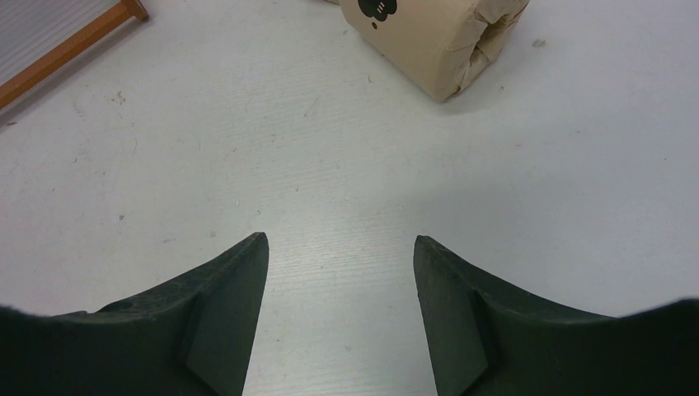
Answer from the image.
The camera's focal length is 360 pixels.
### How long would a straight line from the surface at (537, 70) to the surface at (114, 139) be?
About 39.2 centimetres.

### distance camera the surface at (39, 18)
About 40.5 centimetres.

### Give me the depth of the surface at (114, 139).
About 34.7 centimetres.

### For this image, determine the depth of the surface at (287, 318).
About 27.5 centimetres.

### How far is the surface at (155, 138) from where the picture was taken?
About 33.9 centimetres.

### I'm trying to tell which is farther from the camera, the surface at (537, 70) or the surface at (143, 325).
The surface at (537, 70).

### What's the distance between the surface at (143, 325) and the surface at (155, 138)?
About 32.8 centimetres.

